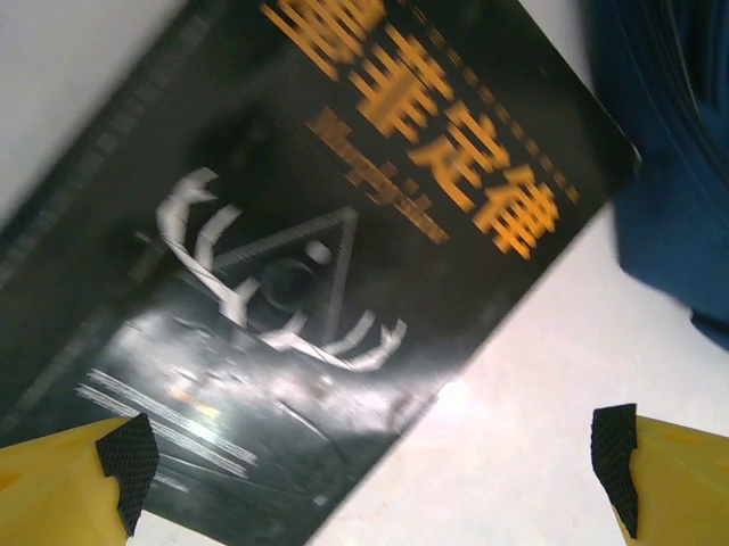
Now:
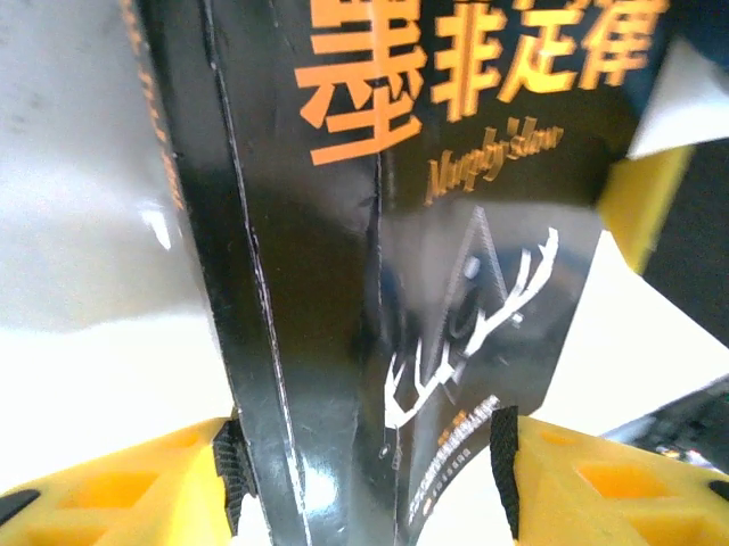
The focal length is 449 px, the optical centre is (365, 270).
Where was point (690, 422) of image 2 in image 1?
out of view
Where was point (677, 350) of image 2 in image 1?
out of view
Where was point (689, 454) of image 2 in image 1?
out of view
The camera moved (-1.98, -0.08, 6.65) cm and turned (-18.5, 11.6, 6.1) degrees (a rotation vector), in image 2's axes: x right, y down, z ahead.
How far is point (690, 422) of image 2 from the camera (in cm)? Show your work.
In image 1: out of view, so can't triangulate
Depth ~ 42.4 cm
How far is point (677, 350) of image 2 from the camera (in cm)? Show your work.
In image 1: out of view, so can't triangulate
Depth ~ 32.0 cm
